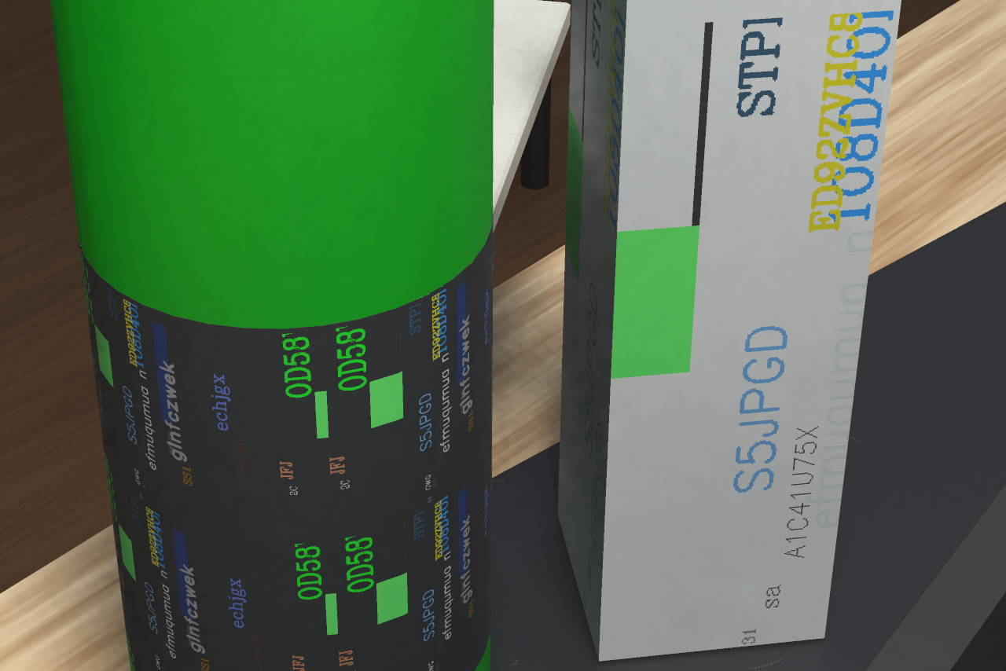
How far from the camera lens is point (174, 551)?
1.540ft

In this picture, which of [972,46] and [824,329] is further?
[972,46]

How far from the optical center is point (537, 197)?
2.132 meters

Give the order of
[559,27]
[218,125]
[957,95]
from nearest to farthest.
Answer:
[218,125] → [559,27] → [957,95]

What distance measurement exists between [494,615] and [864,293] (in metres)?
0.142

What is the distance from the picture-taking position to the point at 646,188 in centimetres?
49.4

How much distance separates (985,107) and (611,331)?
0.366m

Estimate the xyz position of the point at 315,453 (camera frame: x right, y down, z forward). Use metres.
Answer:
(-0.038, 0.024, 0.446)

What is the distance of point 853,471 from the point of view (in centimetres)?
64.4

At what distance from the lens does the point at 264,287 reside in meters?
0.423

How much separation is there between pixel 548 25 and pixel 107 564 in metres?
0.194

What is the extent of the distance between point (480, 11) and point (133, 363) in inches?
4.02

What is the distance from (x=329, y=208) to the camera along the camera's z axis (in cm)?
41.5

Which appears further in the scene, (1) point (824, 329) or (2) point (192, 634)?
(1) point (824, 329)

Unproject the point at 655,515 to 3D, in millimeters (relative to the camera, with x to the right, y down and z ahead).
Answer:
(39, 46, 549)

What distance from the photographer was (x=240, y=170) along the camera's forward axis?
1.339 feet

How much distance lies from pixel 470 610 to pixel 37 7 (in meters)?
2.086

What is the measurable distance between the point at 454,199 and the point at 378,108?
0.110 feet

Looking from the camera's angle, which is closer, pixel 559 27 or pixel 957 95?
pixel 559 27

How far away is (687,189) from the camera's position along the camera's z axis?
49.6 centimetres

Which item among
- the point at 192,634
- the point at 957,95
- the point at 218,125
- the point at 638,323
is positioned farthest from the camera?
the point at 957,95

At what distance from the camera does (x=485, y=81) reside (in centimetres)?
43.3

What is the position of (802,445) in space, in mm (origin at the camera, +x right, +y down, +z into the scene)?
(75, 28, 544)
